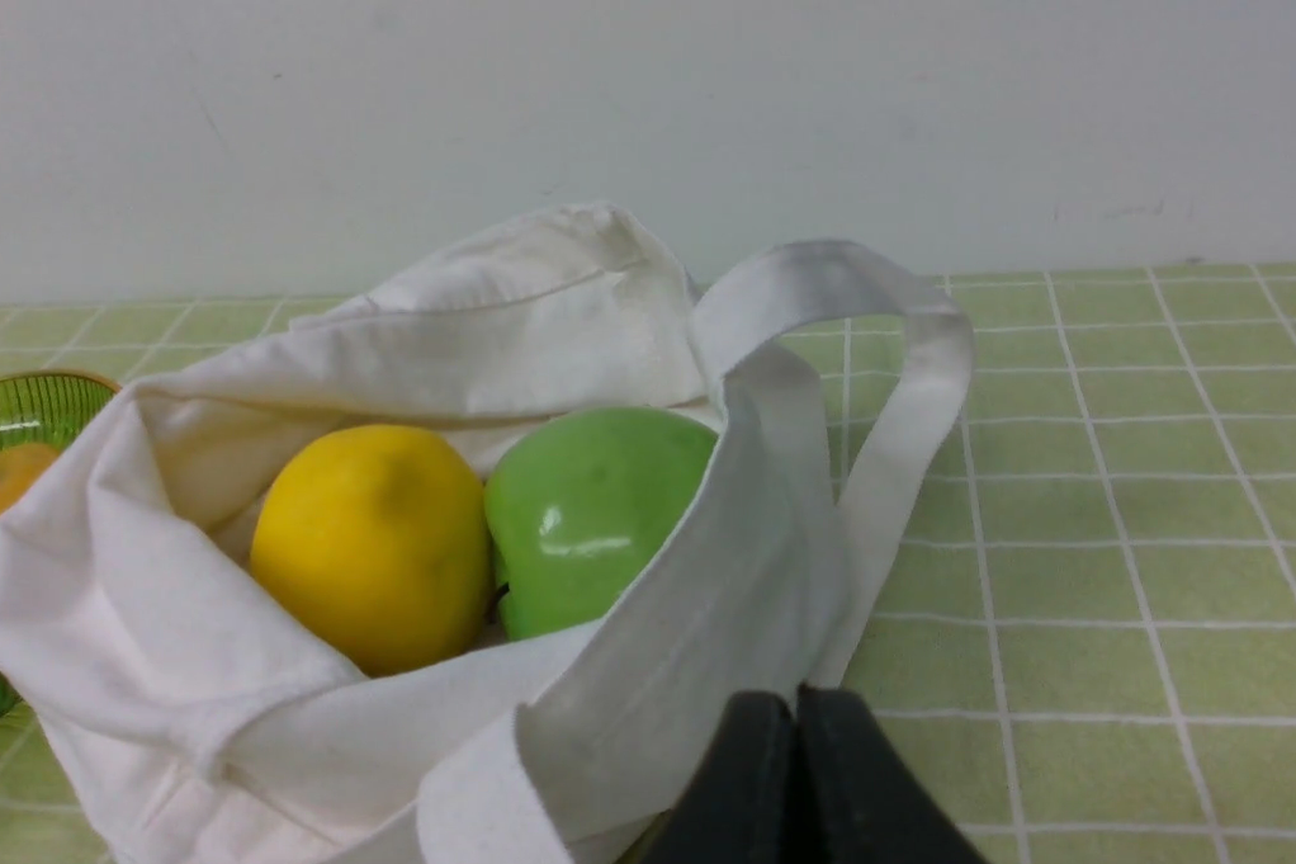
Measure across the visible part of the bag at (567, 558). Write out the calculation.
Physical size ≈ 26.6 cm
Edges: (64, 772), (962, 391)
Size in pixels = √((962 − 64)² + (772 − 391)²) = 975 px
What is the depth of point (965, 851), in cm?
8.4
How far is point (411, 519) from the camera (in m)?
0.302
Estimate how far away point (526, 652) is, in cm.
25.1
